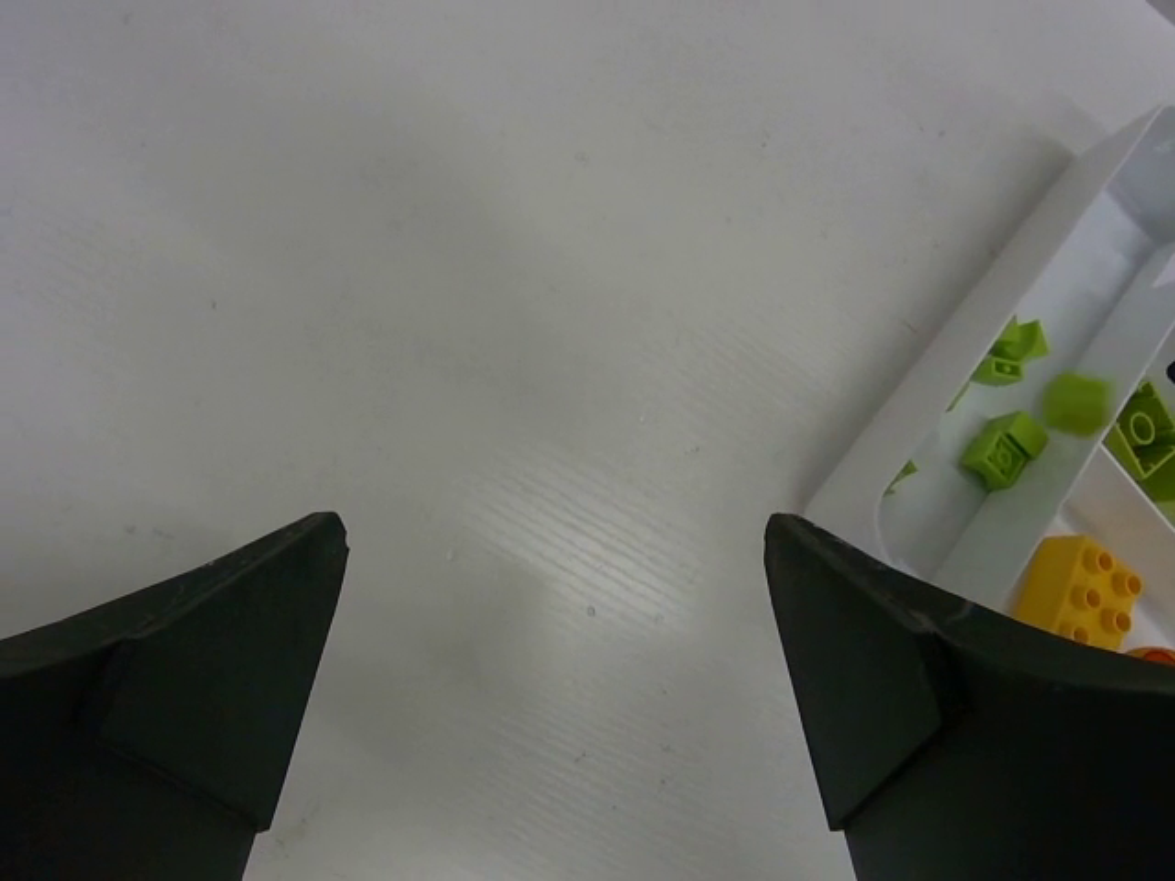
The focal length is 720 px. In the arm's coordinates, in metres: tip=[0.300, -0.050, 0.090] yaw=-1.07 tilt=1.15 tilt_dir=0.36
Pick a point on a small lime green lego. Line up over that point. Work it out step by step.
Small lime green lego: pixel (1074, 404)
Spot straight below the gripper: (494, 563)
Error right in the image ≈ 0.230 m
Error up in the image ≈ 0.067 m
Image right, in the arm's axes = (cos(yaw), sin(yaw)) = (cos(-1.07), sin(-1.07)) = (0.480, -0.877)
Image up, in the arm's axes = (-sin(yaw), cos(yaw)) = (0.877, 0.480)
Move = error right · image right + error up · image up = 0.230 · (0.480, -0.877) + 0.067 · (0.877, 0.480) = (0.169, -0.170) m
Target = tip + move = (0.300, -0.050) + (0.169, -0.170) = (0.469, -0.220) m
Length of the move = √(0.169² + (-0.170)²) = 0.240 m
Lined up before moving (within 0.02 m)? 0.240 ≥ 0.02, so no
